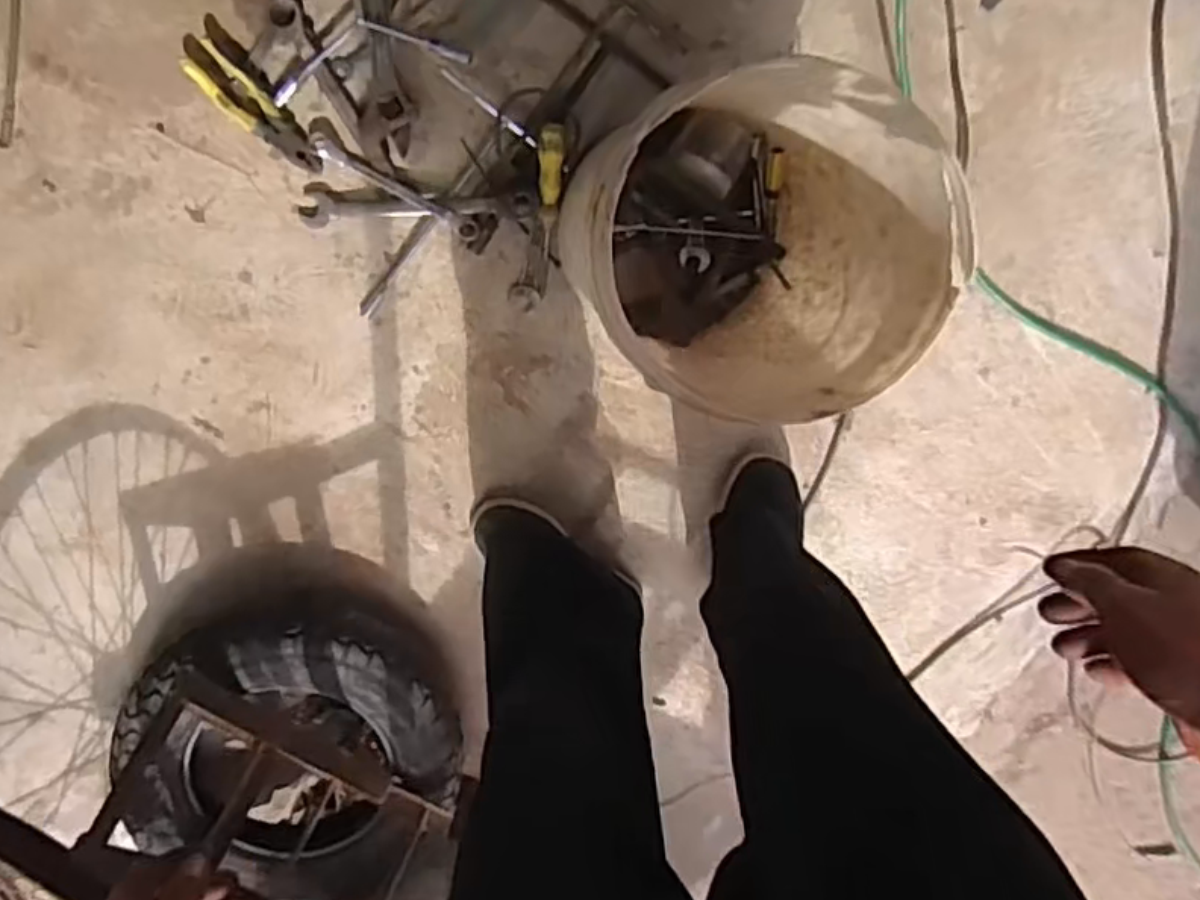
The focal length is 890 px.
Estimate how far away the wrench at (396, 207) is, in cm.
105.6
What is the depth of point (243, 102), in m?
1.035
